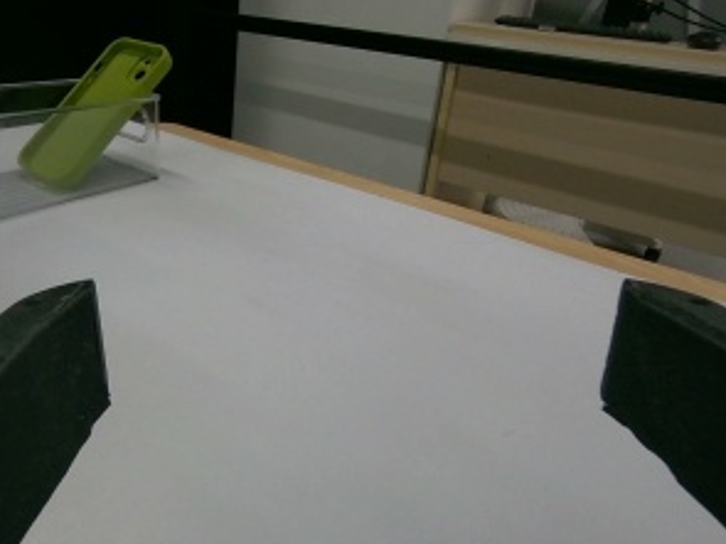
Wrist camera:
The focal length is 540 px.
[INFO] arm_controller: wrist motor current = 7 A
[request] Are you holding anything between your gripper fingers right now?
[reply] No, nothing
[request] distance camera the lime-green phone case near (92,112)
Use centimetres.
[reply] 39.1 cm
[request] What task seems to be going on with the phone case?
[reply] Placing it in, or taking it from, a clear container
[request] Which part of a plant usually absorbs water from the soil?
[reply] The roots
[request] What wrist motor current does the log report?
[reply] 7 A
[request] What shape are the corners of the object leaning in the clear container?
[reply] Rounded
